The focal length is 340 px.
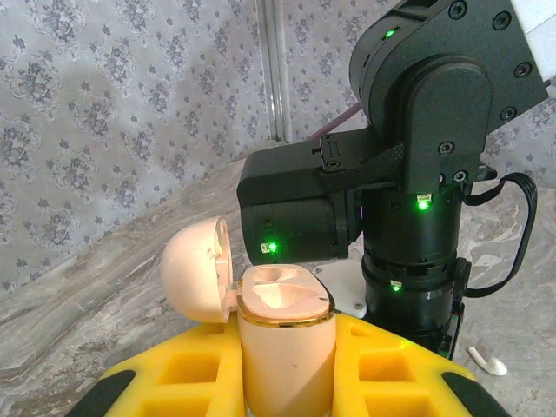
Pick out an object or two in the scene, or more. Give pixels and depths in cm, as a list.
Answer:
- peach charging case (285, 347): 6.2 cm
- earbud (489, 364): 29.9 cm

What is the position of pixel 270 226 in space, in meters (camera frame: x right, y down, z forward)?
(-0.003, 0.010, 0.184)

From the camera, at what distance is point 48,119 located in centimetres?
44.6

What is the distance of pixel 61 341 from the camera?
363mm

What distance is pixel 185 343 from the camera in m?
0.069

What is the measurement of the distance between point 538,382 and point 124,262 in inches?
18.52

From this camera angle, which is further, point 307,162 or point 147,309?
point 147,309

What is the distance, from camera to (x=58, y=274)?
1.492 ft

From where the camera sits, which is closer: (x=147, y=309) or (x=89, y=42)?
(x=147, y=309)

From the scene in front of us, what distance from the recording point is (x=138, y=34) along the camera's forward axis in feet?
1.716

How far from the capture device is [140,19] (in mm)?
520

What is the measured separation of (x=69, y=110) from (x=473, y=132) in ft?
1.645

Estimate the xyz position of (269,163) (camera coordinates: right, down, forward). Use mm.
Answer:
(-3, -24, 185)

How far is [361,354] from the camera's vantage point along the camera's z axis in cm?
6.5

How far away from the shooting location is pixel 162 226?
1.742ft

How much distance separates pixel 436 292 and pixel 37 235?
50.2cm

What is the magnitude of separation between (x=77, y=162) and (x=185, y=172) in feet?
0.678

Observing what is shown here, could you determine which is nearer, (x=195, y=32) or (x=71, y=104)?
(x=71, y=104)
